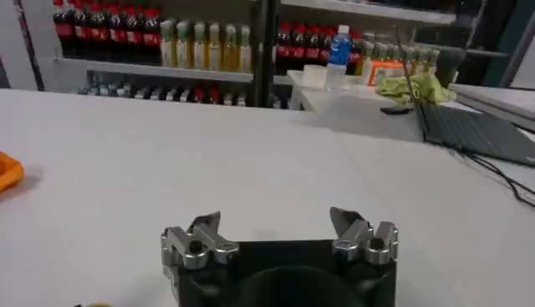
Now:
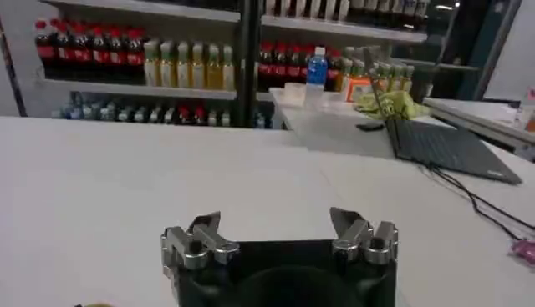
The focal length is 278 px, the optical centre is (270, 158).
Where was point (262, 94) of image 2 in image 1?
[279, 77]
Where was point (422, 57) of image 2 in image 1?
[447, 42]
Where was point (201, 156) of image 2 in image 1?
[221, 133]
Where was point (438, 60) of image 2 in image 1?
[466, 44]
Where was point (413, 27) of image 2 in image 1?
[440, 7]
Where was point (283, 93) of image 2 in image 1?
[302, 75]
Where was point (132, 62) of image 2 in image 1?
[148, 41]
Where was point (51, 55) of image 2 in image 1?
[68, 33]
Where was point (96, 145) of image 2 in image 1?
[114, 120]
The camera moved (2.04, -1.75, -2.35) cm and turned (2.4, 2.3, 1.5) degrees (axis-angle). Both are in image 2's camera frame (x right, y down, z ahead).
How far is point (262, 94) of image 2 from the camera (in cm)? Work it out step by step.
Same point in image 1: (279, 77)
Lens distortion: small
Corrected for the turn = (279, 77) rotated by (-2.4, -2.3, -1.5) degrees = (266, 89)
Shift in y = 89 − 94 = -5 px, too small to triangulate
Depth ≈ 132.8 cm
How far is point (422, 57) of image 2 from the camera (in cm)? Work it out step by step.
Same point in image 1: (447, 42)
Lens distortion: small
Corrected for the turn = (447, 42) rotated by (-2.4, -2.3, -1.5) degrees = (426, 54)
Shift in x = 426 − 422 = 4 px, too small to triangulate
Depth ≈ 150.4 cm
